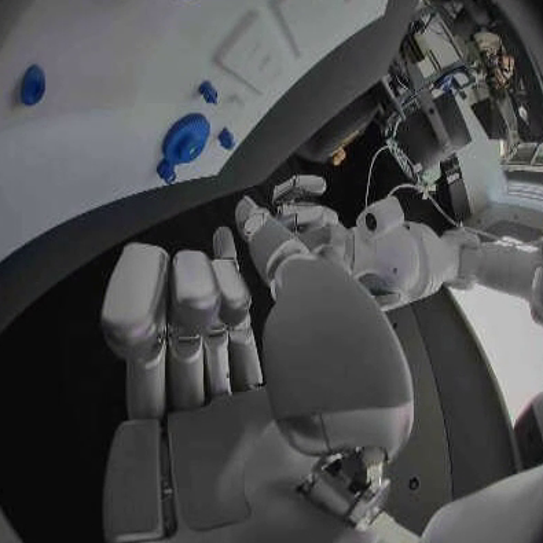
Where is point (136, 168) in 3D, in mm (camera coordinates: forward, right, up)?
(160, -147, 94)

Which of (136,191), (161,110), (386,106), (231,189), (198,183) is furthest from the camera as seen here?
(386,106)

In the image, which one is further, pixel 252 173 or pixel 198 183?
pixel 252 173

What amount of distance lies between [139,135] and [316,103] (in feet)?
1.356

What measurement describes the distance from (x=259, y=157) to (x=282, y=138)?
3.03 inches

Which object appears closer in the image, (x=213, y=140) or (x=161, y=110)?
(x=161, y=110)

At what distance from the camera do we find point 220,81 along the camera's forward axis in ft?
0.495

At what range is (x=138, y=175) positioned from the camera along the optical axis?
171 millimetres

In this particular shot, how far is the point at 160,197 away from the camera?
265 mm

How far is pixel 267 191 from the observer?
1.524m

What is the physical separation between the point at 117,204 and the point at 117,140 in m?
0.100

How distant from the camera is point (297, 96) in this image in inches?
11.60

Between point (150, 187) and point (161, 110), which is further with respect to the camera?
point (150, 187)

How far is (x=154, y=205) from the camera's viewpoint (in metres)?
0.269

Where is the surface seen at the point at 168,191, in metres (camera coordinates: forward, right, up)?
(0.273, -0.172, 0.110)

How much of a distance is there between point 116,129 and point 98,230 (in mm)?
143

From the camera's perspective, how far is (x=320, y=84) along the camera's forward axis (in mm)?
299

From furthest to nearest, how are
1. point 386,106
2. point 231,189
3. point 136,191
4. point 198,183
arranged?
1. point 386,106
2. point 231,189
3. point 198,183
4. point 136,191

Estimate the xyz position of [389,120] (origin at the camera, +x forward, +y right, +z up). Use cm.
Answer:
(101.2, 84.7, 86.6)

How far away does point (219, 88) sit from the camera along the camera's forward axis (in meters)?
0.159

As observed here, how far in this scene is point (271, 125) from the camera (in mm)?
342

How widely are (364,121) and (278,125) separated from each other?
1.250m

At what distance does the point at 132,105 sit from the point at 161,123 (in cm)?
4.4
